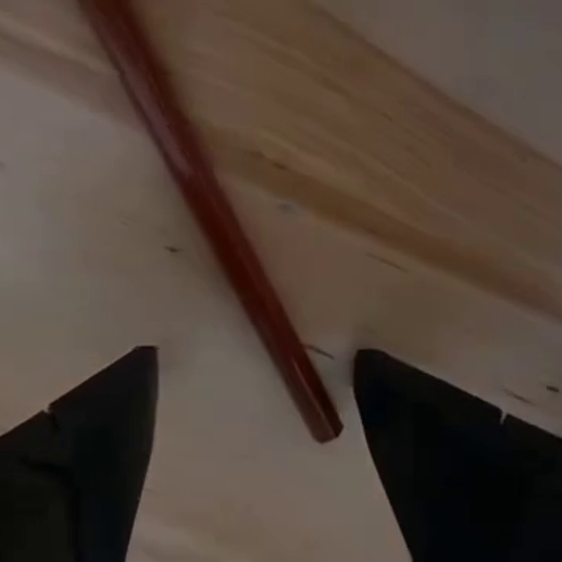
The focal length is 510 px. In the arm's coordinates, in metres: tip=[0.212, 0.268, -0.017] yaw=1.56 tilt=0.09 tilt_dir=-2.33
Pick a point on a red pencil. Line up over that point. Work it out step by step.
Red pencil: pixel (206, 203)
Spot straight below the gripper: (263, 373)
Error right in the image: about -0.011 m
Error up in the image: about 0.037 m
Image right, in the arm's axes = (cos(yaw), sin(yaw)) = (cos(1.56), sin(1.56)) = (0.011, 1.000)
Image up, in the arm's axes = (-sin(yaw), cos(yaw)) = (-1.000, 0.011)
Move = error right * image right + error up * image up = -0.011 * (0.011, 1.000) + 0.037 * (-1.000, 0.011) = (-0.037, -0.011) m
Goal = tip + move = (0.212, 0.268) + (-0.037, -0.011) = (0.175, 0.257) m
Length of the move = sqrt((-0.037)^2 + (-0.011)^2) = 0.039 m
Already lined up (within 0.02 m)? 0.039 >= 0.02, so no
